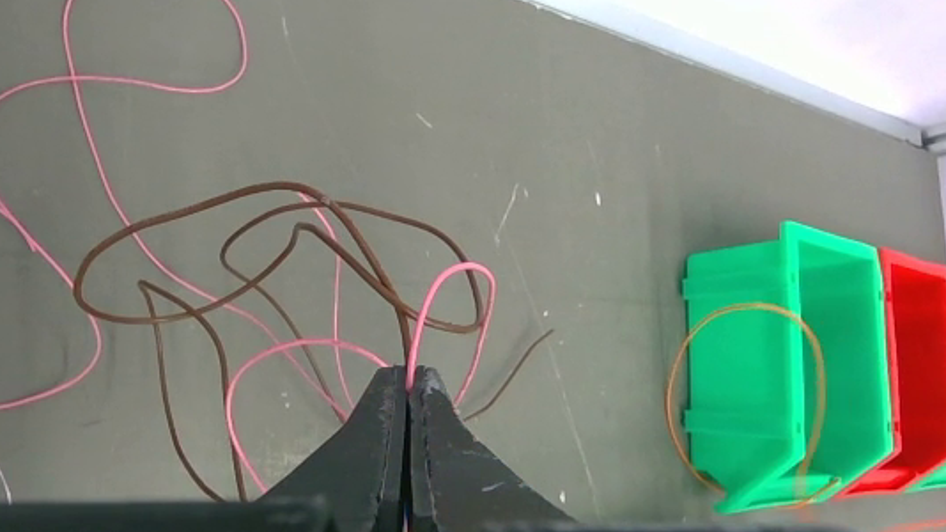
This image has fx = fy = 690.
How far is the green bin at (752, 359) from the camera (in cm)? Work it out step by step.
Physical span: about 13.3 cm
Opposite edges: (689, 371), (886, 359)
Span in the image = sqrt((886 - 689)^2 + (371 - 359)^2) = 197 px
Distance from the camera = focal length * physical span / span in the image = 690 * 13.3 / 197 = 46.6 cm
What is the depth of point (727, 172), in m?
0.53
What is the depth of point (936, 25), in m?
0.55
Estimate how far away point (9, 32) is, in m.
0.27
